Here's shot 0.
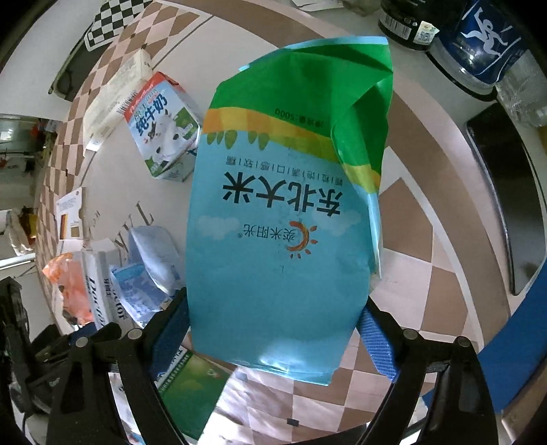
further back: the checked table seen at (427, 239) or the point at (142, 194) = the point at (142, 194)
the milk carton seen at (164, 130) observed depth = 0.13 m
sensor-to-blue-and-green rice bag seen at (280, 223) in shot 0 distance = 0.09 m
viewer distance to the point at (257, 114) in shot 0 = 0.08 m
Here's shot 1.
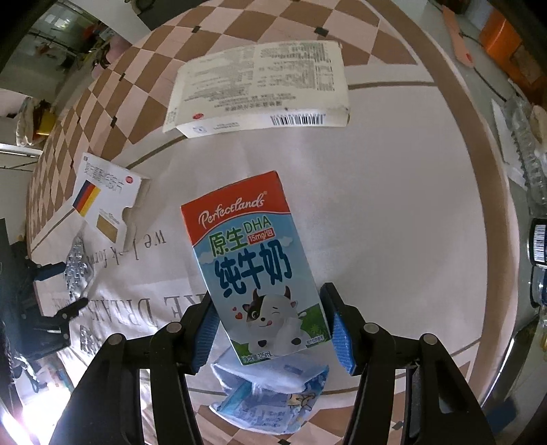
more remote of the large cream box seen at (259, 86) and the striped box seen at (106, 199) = the striped box
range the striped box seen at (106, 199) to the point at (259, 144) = 0.19 m
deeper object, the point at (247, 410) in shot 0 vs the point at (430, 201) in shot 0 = the point at (247, 410) in shot 0
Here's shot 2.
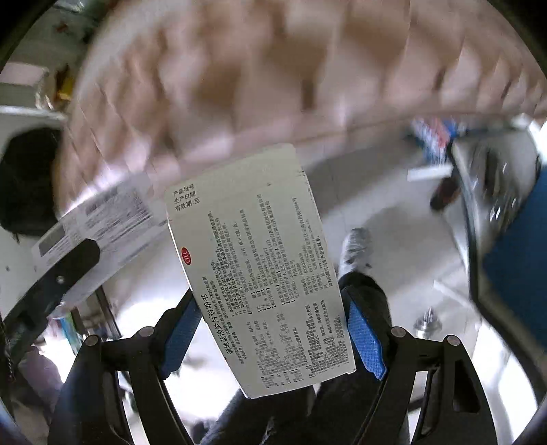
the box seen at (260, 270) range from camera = 0.10 m
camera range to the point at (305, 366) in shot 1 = 0.13 m
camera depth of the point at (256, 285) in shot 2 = 0.10 m
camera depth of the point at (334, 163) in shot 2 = 0.76 m
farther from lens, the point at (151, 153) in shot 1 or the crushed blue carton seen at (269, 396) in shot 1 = the point at (151, 153) in shot 1
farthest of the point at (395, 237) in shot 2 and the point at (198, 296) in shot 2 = the point at (395, 237) in shot 2
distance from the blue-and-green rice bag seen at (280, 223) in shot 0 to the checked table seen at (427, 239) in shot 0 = 0.11 m
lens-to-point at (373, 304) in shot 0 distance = 0.09 m
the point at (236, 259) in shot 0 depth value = 0.09 m
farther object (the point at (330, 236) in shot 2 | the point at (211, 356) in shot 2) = the point at (211, 356) in shot 2
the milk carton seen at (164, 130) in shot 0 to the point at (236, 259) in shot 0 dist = 0.11 m
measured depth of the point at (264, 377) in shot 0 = 0.16 m
